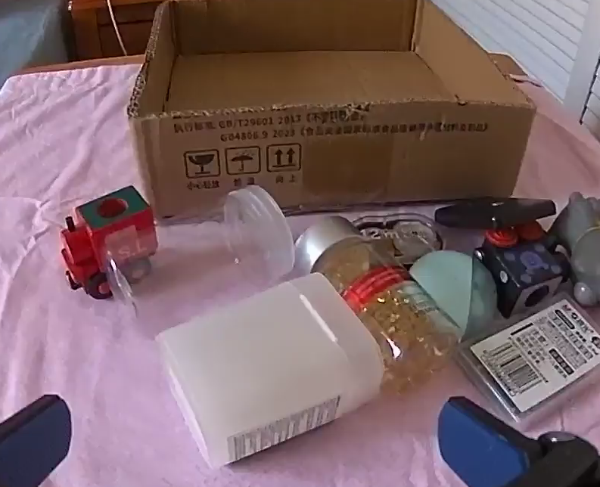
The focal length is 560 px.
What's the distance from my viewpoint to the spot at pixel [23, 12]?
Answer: approx. 0.901 meters
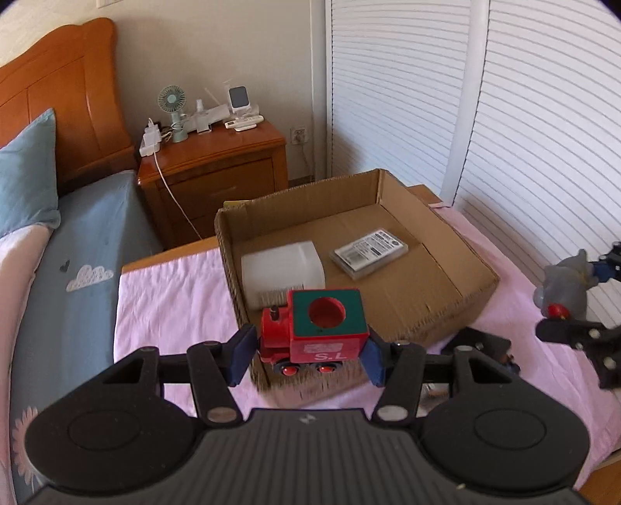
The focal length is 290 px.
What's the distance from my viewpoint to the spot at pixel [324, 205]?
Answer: approx. 0.409 meters
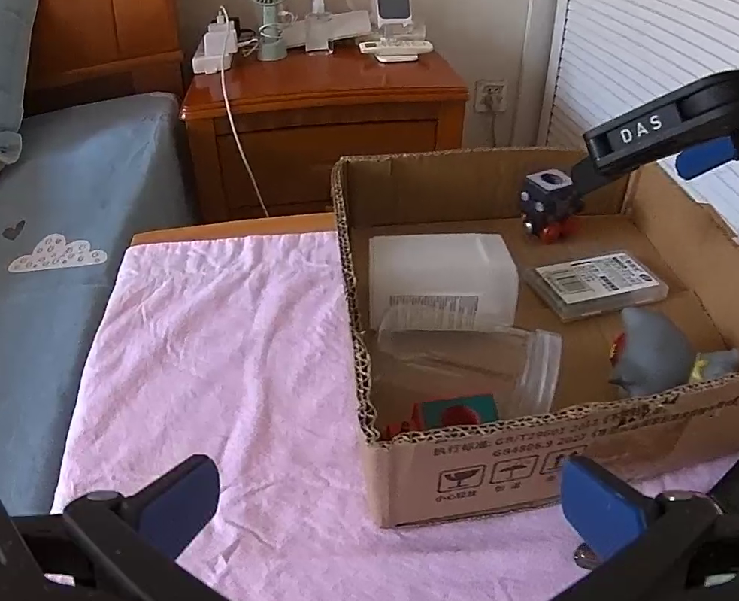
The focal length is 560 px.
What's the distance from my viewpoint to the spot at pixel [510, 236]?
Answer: approx. 0.413 meters
